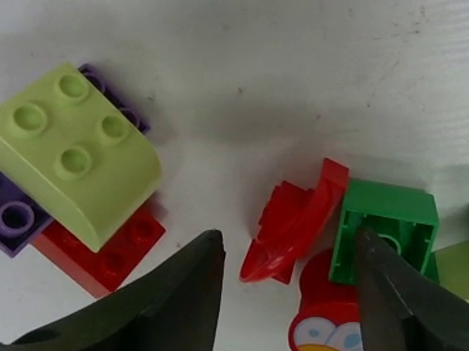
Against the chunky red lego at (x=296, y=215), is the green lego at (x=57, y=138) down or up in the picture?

up

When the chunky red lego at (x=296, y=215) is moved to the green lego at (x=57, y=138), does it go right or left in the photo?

left

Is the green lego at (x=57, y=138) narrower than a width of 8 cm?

yep

